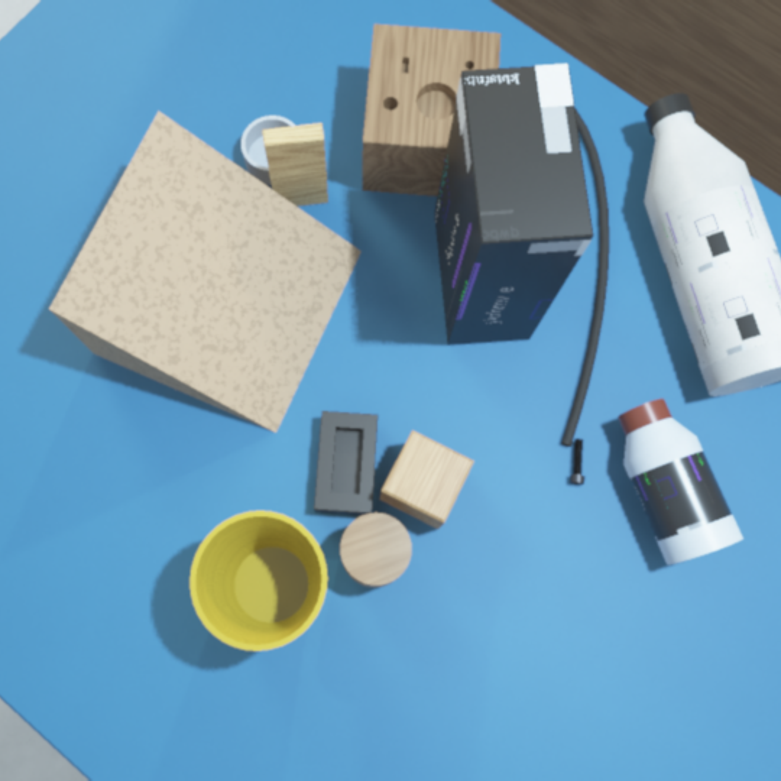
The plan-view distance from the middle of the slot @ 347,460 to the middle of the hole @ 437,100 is 0.23 metres.
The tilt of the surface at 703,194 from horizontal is 22°.
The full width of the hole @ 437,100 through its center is 0.03 metres.
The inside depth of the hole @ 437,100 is 0.01 metres.
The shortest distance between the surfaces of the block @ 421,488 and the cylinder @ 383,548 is 0.01 metres.
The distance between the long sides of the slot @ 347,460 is 0.02 metres.
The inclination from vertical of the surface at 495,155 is 90°.
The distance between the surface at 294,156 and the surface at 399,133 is 0.07 metres.
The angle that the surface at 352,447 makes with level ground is 0°.
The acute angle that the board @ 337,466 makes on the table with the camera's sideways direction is 87°.
